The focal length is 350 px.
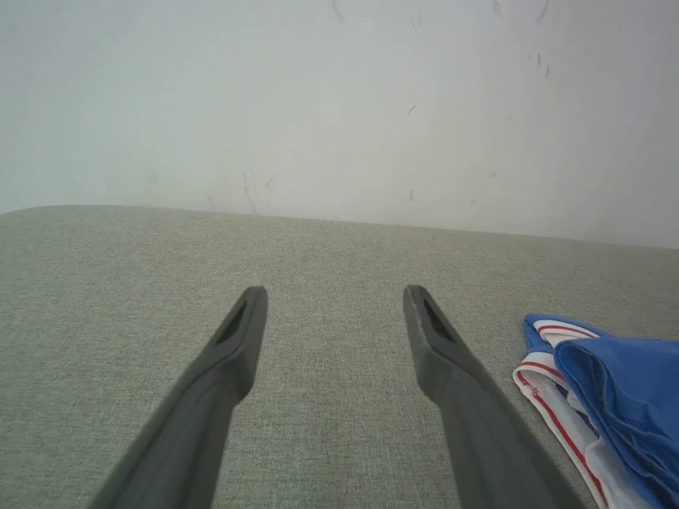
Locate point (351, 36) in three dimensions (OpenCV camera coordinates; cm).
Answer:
(1.5, -28.1, 43.7)

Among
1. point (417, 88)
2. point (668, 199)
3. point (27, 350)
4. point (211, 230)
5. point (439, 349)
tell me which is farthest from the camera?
point (668, 199)

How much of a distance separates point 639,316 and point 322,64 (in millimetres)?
444

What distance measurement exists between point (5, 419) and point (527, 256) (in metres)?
0.42

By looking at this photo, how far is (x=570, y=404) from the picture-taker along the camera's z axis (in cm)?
20.6

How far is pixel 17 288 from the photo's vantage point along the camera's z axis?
0.27 m

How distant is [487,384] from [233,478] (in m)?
0.16

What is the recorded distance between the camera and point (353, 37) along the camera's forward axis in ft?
1.44

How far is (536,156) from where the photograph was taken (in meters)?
0.54

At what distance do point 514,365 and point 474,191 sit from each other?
40.2 cm

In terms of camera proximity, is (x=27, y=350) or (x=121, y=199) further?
(x=121, y=199)

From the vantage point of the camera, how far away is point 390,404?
8.06 inches

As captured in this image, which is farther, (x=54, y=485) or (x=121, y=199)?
(x=121, y=199)

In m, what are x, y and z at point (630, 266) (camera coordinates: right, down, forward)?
(0.296, 0.013, 0.342)

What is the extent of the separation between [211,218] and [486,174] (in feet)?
1.39

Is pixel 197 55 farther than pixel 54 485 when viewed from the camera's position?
Yes

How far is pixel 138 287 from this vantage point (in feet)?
0.93

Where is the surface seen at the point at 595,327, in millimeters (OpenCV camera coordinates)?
(196, 57, 262)

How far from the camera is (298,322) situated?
0.842ft

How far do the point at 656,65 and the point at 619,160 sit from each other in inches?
5.71

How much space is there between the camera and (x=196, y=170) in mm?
540

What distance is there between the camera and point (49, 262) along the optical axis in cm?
30.5

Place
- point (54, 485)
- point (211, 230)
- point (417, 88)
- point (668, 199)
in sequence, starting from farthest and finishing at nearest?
point (668, 199) > point (417, 88) > point (211, 230) > point (54, 485)
